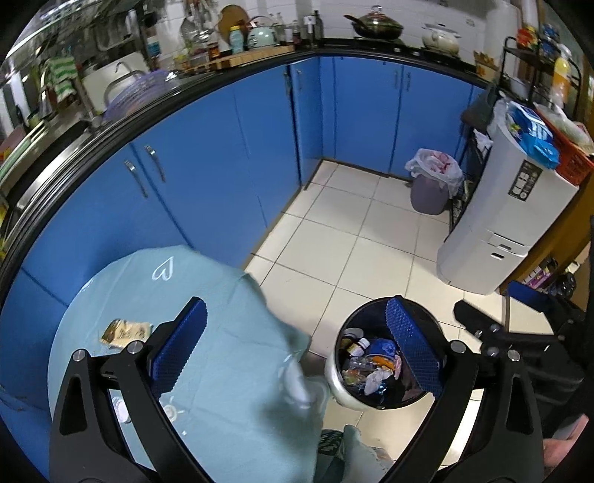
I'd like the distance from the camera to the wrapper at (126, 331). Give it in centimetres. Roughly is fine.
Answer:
~25 cm.
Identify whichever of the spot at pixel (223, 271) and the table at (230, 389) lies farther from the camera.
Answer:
The spot at pixel (223, 271).
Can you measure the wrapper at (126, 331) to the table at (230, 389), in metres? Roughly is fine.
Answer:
~0.18 m.
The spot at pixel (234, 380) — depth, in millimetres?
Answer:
~226 mm.
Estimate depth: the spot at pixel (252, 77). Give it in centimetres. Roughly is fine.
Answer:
~64 cm.
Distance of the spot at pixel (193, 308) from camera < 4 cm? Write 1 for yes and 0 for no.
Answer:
0
